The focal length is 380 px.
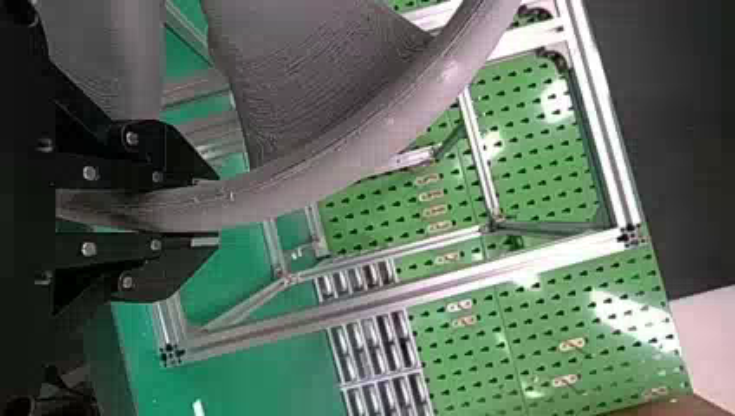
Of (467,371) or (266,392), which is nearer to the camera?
(266,392)

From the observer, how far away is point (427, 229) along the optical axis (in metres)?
1.156

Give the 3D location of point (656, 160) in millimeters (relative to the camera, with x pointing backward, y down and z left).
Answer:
(-1193, -165, -924)

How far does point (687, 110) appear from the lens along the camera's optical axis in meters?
1.197

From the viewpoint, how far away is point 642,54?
1192 millimetres

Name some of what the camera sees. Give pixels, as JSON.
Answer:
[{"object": "wheel", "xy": [347, 144]}]

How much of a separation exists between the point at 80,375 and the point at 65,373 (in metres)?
0.034

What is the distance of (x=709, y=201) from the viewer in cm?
120.2

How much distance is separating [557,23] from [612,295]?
108.8cm

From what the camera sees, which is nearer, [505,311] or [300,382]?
[300,382]

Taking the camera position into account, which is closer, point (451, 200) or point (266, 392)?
point (266, 392)

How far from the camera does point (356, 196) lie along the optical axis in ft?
3.825

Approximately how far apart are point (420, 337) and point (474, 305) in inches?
7.53

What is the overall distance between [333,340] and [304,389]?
29.4cm

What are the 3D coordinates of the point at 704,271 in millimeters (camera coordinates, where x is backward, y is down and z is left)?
(-1202, 194, -1089)

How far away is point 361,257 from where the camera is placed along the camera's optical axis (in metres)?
0.726

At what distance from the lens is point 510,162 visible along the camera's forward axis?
45.28 inches

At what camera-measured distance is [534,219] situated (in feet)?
3.795
